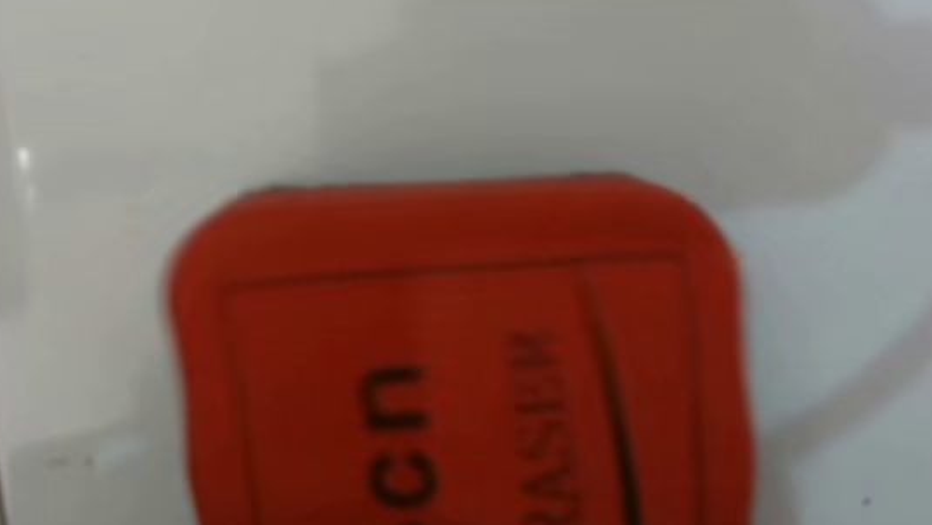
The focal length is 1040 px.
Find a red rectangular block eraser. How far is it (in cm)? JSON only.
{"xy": [472, 444], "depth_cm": 10.0}
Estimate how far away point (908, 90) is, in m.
0.117
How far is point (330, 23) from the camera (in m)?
0.112
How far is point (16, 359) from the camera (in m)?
0.118
